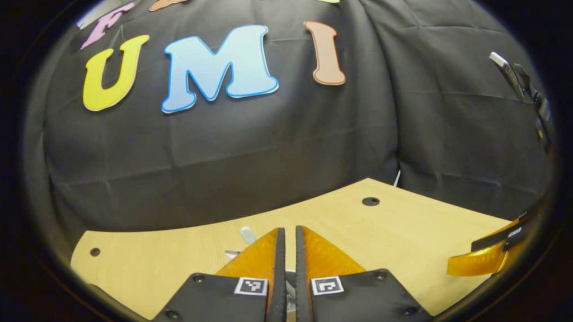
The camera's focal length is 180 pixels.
For the wooden counter at 395,227 versus the spot at pixel 266,173, the deeper object is the spot at pixel 266,173.
Between the spot at pixel 341,141 and the spot at pixel 238,93, the nearer to the camera turns out to be the spot at pixel 238,93.
The direct distance between the wooden counter at 395,227 and the spot at pixel 318,207 works out to 24.3 centimetres.
The camera is separated from the spot at pixel 318,207 by 52.1 centimetres.
Measured from the camera, the spot at pixel 168,180 is 47.9 centimetres away.
Relative to the camera, the spot at pixel 423,144 sits at a depth of 54.7 centimetres.
As the crow flies, the spot at pixel 341,141 to the spot at pixel 238,93 is 40.9 centimetres.
